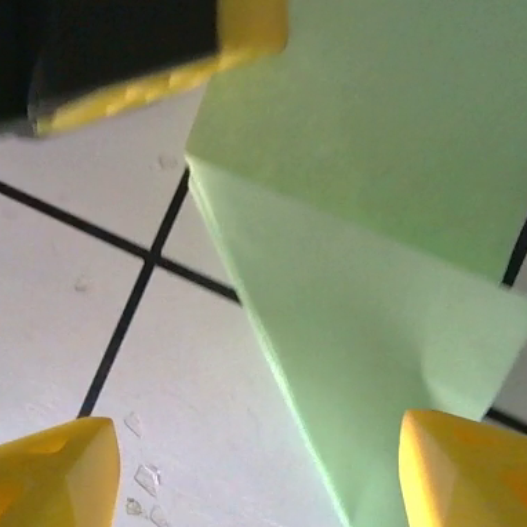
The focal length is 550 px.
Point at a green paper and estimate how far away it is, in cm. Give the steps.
Pixel: (369, 162)
Edge pixels: (193, 189), (510, 251)
Size in the image = sqrt((510 - 193)^2 + (251 - 189)^2) = 323 px
Real size ≈ 9.5 cm
Depth = focal length * real size / size in the image = 550 * 9.5 / 323 = 16.2 cm
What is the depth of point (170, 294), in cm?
17.2
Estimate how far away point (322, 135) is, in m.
0.17
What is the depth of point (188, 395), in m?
0.17
